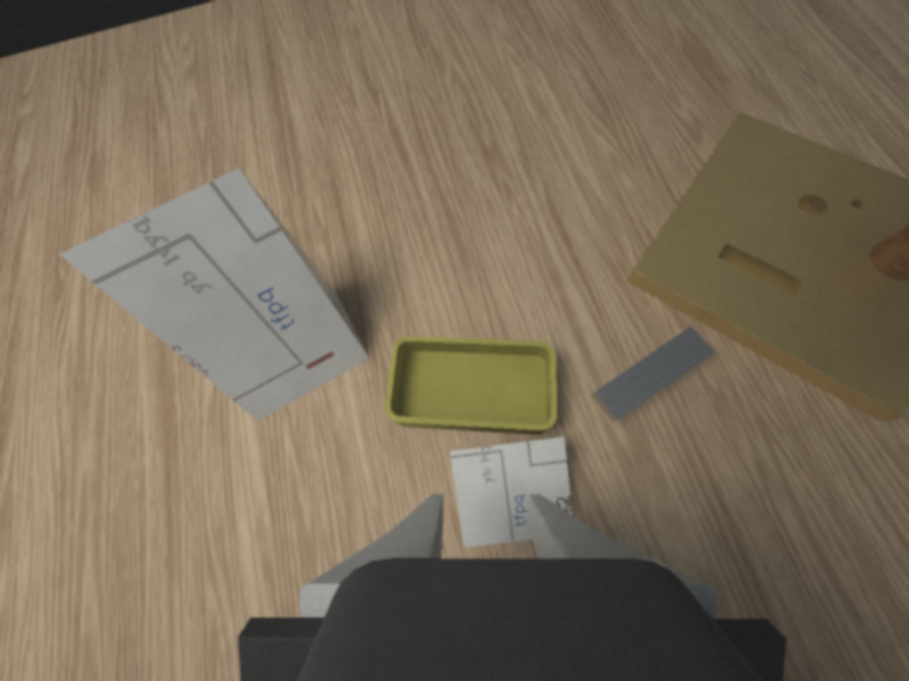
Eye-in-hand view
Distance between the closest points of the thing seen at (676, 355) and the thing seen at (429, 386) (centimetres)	2.2
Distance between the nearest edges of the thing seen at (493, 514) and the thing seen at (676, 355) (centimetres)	3.2
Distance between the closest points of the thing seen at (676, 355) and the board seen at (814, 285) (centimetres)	1.0
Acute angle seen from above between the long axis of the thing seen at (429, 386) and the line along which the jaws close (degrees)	4
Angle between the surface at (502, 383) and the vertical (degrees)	90
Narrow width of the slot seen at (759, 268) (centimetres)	1.2
